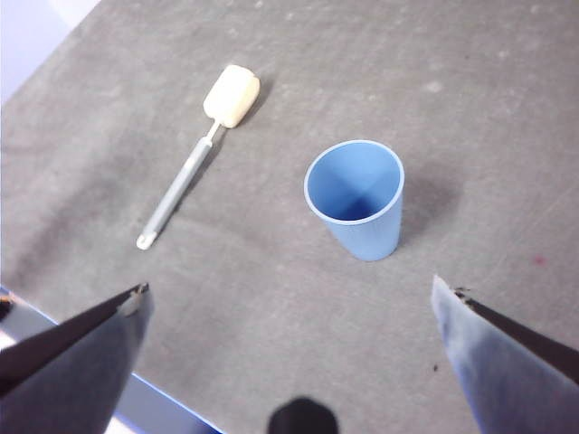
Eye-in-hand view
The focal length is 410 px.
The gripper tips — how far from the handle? 16.5 inches
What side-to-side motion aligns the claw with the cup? right: 2.2 inches
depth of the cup 15.4 inches
